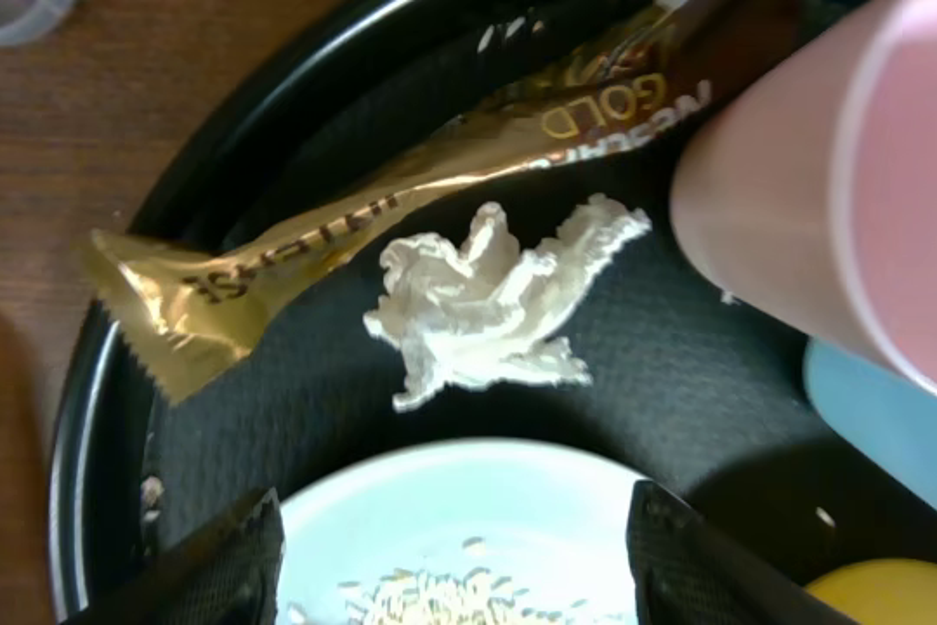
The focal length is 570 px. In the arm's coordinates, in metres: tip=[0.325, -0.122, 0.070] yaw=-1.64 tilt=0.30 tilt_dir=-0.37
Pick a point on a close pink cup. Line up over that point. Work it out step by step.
Close pink cup: pixel (875, 174)
Spot straight below the gripper: (434, 384)
Offset right in the image ≈ 0.062 m
Offset up in the image ≈ 0.056 m
Image right, in the arm's axes = (cos(yaw), sin(yaw)) = (cos(-1.64), sin(-1.64)) = (-0.069, -0.998)
Image up, in the arm's axes = (-sin(yaw), cos(yaw)) = (0.998, -0.069)
Move = offset right × image right + offset up × image up = 0.062 × (-0.069, -0.998) + 0.056 × (0.998, -0.069) = (0.052, -0.066) m
Target = tip + move = (0.325, -0.122) + (0.052, -0.066) = (0.377, -0.188) m
Length of the move = √(0.052² + (-0.066)²) = 0.084 m
Lined up to begin with (within 0.02 m)? 0.084 ≥ 0.02, so no
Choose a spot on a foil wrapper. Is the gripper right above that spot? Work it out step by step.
Foil wrapper: pixel (476, 160)
Spot straight below the gripper: (434, 384)
Offset right in the image ≈ 0.007 m
Offset up in the image ≈ 0.061 m
Image right, in the arm's axes = (cos(yaw), sin(yaw)) = (cos(-1.64), sin(-1.64)) = (-0.069, -0.998)
Image up, in the arm's axes = (-sin(yaw), cos(yaw)) = (0.998, -0.069)
Move = offset right × image right + offset up × image up = 0.007 × (-0.069, -0.998) + 0.061 × (0.998, -0.069) = (0.060, -0.011) m
Target = tip + move = (0.325, -0.122) + (0.060, -0.011) = (0.385, -0.133) m
Length of the move = √(0.060² + (-0.011)²) = 0.061 m
Lined up (within 0.02 m)? 0.061 ≥ 0.02, so no
